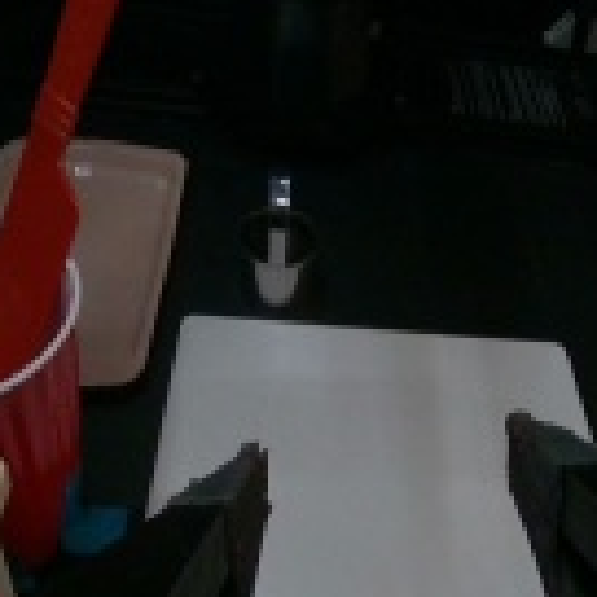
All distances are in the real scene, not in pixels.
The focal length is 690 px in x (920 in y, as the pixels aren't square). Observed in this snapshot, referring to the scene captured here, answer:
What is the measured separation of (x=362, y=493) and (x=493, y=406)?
11.2 centimetres

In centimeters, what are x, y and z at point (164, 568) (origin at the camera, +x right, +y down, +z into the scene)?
(-1.8, 2.8, 9.5)

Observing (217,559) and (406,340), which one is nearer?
(217,559)

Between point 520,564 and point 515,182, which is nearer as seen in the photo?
point 520,564

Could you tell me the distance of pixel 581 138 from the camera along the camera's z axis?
674mm

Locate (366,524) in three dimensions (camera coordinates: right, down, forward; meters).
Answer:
(0.039, 0.097, 0.383)

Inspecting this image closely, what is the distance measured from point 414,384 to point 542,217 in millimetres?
222

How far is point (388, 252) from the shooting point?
0.55 metres

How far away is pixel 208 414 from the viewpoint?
1.399ft

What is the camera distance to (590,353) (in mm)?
489

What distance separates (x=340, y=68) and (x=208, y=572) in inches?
22.79

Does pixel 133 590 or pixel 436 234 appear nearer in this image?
pixel 133 590

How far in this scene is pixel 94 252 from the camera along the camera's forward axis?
52.1cm

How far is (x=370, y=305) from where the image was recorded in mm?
504

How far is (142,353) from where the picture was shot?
44.8 cm

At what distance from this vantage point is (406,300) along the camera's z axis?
509 mm

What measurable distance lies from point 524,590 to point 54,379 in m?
0.26

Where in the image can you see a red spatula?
(41, 138)
